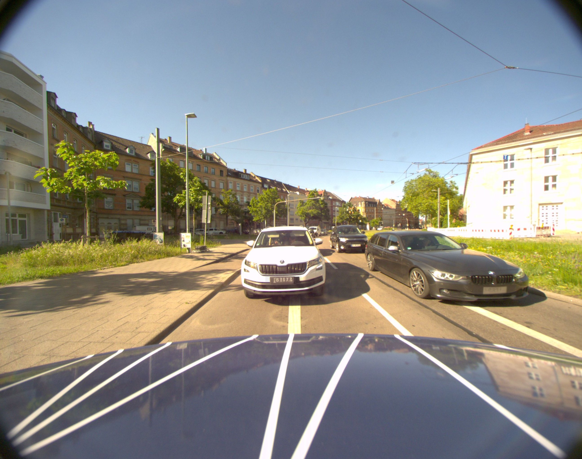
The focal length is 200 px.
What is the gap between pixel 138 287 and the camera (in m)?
5.73

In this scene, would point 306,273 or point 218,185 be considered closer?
point 306,273

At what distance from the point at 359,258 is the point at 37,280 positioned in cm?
1183

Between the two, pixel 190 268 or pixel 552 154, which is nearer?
pixel 190 268

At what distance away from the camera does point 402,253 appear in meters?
5.79

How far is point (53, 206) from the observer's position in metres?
24.6

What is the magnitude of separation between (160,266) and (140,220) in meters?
40.4

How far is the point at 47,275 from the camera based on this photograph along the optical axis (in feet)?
21.4

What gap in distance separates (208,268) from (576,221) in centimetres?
4144

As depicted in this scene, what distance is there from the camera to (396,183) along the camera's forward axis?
62.5 feet

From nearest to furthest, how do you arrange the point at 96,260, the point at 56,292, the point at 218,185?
the point at 56,292 → the point at 96,260 → the point at 218,185

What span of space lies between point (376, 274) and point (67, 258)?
37.8ft

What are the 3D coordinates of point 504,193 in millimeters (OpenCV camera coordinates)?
(30133, -5409, 28957)

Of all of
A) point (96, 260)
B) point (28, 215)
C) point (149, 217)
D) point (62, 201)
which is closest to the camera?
point (96, 260)

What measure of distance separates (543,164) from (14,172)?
5987 cm

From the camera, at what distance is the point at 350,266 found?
8.62m

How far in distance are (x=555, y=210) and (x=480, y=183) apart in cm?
835

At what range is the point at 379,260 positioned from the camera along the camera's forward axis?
6126mm

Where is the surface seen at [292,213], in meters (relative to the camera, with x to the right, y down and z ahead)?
(0.07, -7.14, 79.56)

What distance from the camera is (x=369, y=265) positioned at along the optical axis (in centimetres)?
716

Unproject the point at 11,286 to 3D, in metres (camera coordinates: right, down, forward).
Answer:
(-7.50, 1.46, 5.46)

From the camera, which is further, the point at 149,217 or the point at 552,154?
the point at 149,217

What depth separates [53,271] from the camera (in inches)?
282
